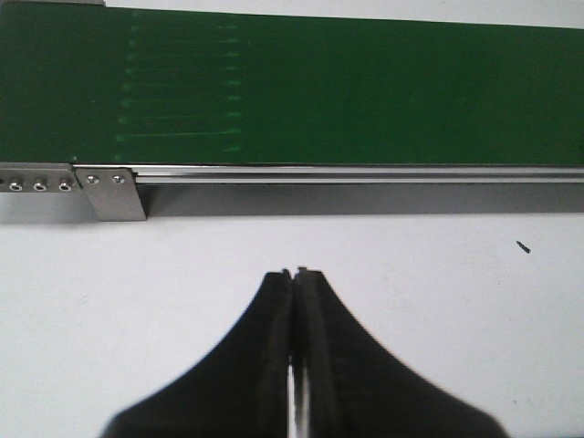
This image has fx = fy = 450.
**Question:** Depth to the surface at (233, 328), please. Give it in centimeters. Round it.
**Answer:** 9 cm

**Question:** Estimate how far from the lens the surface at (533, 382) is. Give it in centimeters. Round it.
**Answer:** 31 cm

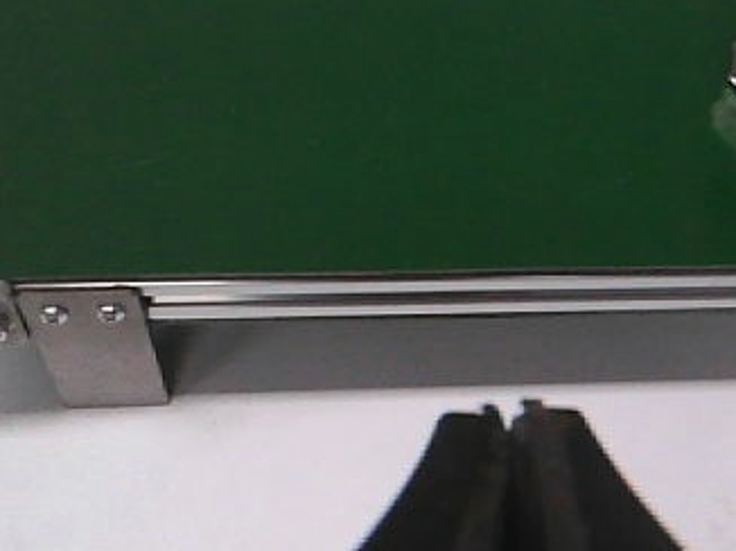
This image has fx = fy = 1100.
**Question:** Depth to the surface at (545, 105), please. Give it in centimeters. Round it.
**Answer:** 36 cm

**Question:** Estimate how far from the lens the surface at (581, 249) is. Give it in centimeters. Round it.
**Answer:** 33 cm

